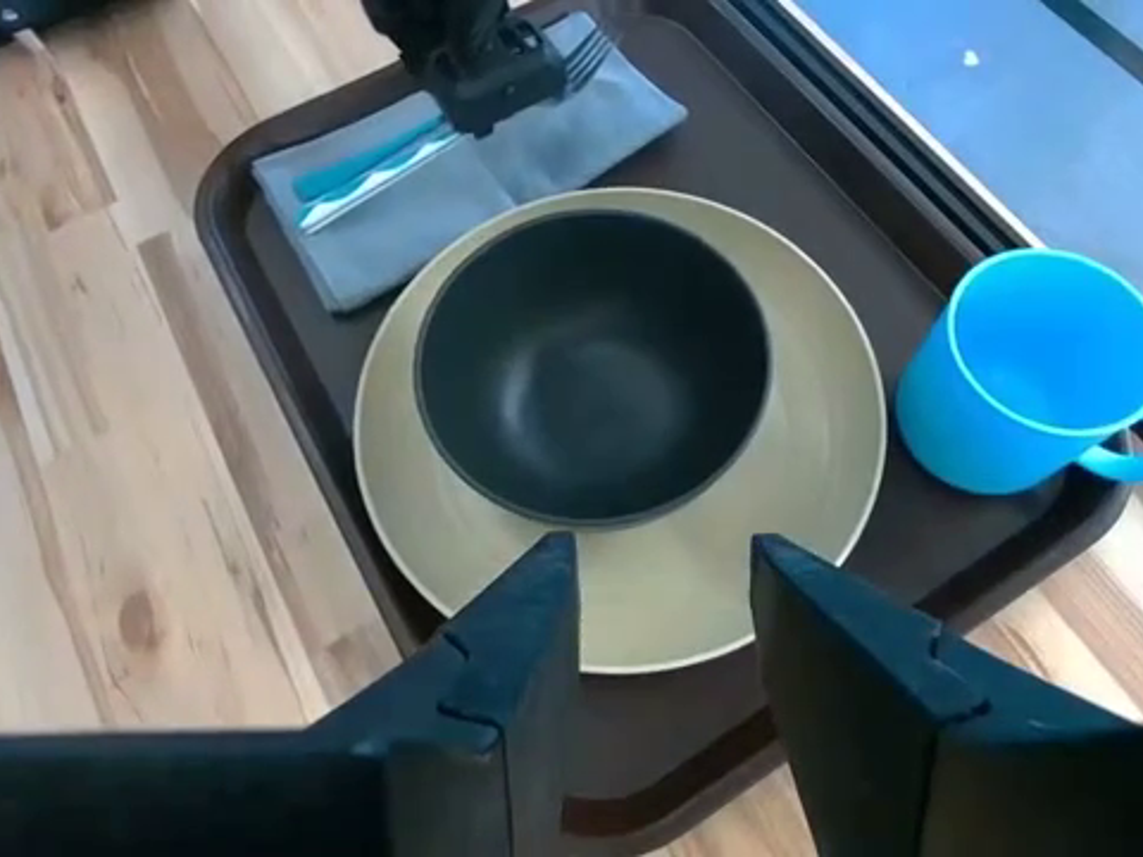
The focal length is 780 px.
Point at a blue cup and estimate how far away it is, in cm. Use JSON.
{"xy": [1041, 365], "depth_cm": 36.7}
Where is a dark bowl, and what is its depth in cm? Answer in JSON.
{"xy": [591, 367], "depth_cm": 38.4}
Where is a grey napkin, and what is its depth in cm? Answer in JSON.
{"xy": [553, 146], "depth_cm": 46.5}
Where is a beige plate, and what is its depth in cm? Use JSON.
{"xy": [660, 567], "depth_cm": 36.5}
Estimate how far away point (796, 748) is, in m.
0.088
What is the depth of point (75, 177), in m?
0.489
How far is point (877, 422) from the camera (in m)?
0.361
